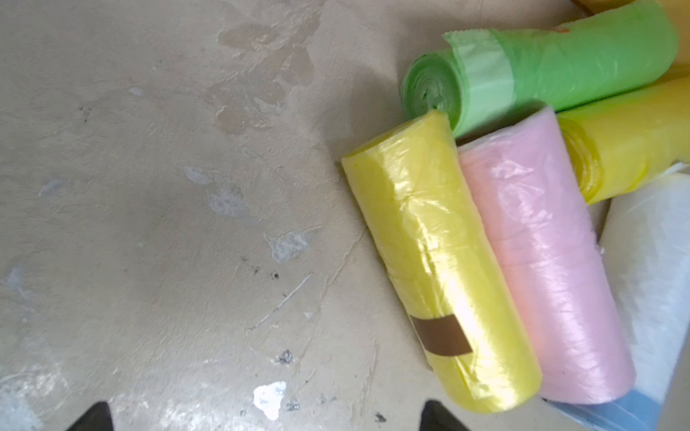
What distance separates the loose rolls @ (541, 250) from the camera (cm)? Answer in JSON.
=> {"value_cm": 18.0}
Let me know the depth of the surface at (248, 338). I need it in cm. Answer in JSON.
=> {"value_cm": 15.5}
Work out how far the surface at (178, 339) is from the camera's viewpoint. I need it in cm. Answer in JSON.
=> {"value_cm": 14.1}
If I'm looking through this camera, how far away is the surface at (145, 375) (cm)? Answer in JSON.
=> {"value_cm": 13.4}
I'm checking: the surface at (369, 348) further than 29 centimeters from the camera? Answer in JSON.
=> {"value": false}
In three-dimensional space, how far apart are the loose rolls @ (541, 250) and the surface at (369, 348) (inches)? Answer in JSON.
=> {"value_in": 3.5}
